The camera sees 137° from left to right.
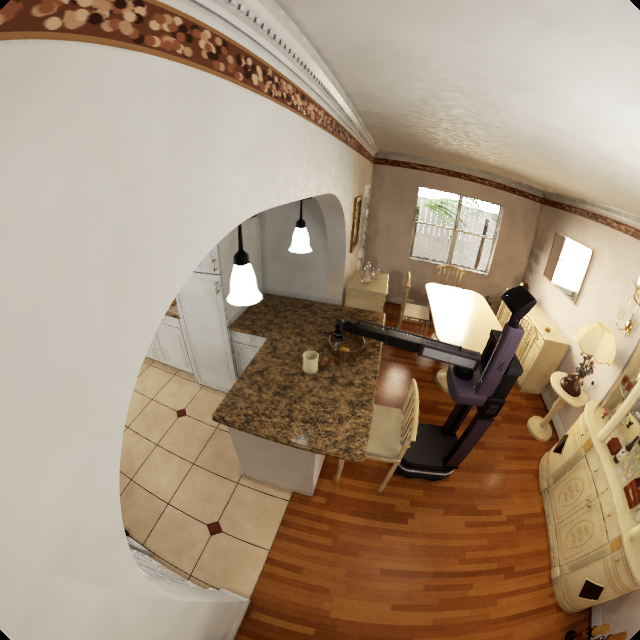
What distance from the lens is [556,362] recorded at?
2.486 meters

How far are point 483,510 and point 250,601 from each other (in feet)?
6.512

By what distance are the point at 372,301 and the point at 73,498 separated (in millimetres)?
2669

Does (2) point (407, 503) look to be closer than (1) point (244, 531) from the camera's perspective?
No

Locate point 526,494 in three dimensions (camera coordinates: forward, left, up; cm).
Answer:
(163.7, -197.7, -167.0)

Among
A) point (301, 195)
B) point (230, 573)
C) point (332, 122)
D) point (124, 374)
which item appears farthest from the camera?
point (230, 573)

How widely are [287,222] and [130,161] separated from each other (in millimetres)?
2232

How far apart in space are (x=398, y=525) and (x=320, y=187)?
236.4cm

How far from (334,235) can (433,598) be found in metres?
3.037

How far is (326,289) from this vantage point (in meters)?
2.628

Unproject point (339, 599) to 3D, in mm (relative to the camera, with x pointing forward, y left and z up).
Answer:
(1103, -132, -1890)

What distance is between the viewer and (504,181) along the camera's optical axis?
3.162 m

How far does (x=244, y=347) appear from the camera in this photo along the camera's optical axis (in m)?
2.348

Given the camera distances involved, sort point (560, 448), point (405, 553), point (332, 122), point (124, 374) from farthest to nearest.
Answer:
point (560, 448) > point (405, 553) > point (332, 122) > point (124, 374)

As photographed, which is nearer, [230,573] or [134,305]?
[134,305]

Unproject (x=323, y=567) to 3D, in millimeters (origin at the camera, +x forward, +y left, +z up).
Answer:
(1325, -25, -1747)

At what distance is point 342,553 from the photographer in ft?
4.675

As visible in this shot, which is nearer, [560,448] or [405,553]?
[405,553]

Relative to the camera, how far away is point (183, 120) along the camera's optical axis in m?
0.318

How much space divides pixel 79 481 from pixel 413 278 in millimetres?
4769

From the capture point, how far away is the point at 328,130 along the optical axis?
1100 mm

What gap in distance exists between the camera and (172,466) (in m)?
1.905

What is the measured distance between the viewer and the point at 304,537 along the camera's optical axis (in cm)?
153.2
